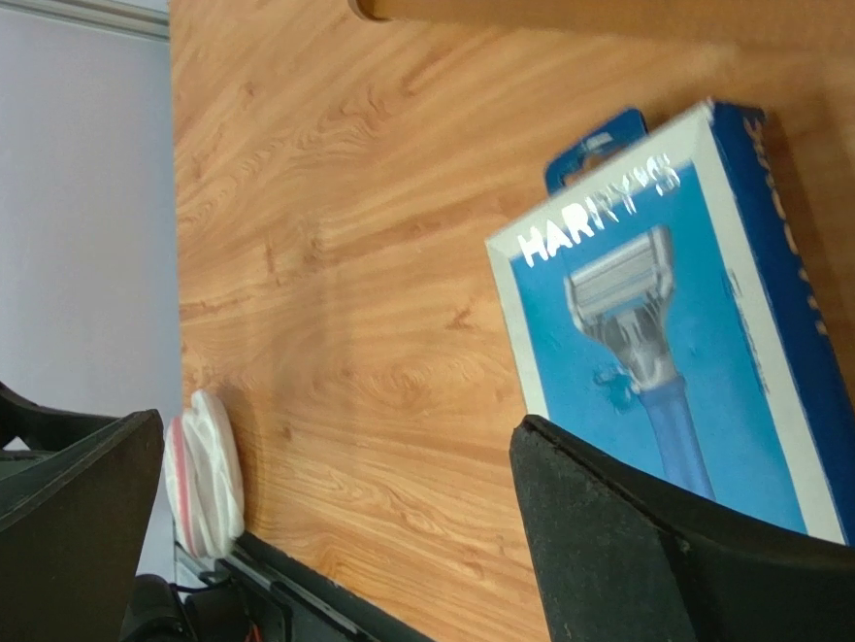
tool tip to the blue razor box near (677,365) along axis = 2.2 in
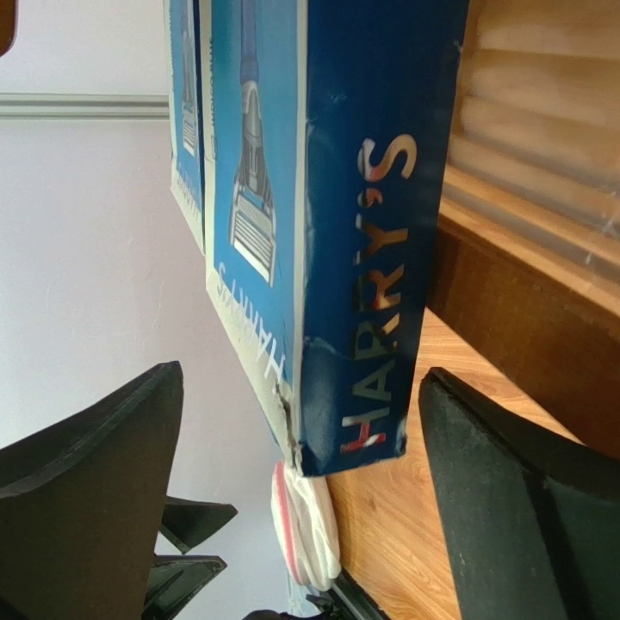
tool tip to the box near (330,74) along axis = 0.5 in
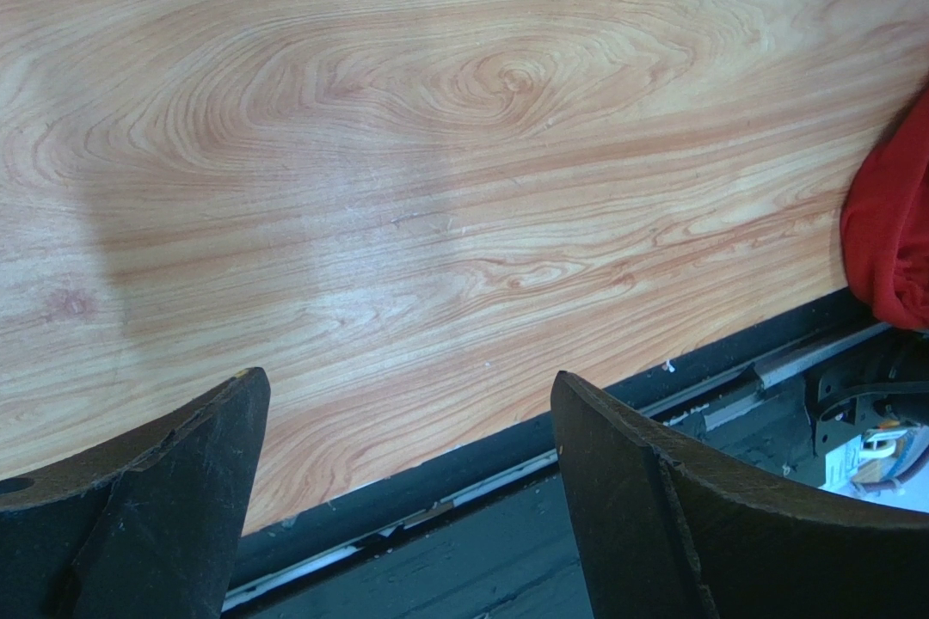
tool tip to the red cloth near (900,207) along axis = 7.6 in
